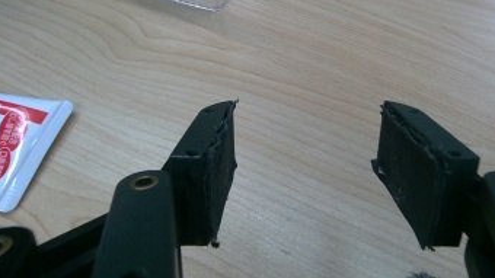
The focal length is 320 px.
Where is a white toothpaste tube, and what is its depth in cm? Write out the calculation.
Position in the image: (18, 122)
Endpoints: (9, 209), (22, 97)
Size in the image = sqrt((22 - 9)**2 + (209 - 97)**2) = 113 px
True size ~ 6.0 cm
Distance from the camera = focal length * true size / size in the image = 320 * 6.0 / 113 = 17.0 cm
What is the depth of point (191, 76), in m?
0.199
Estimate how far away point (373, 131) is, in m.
0.178
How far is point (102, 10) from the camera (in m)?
0.235
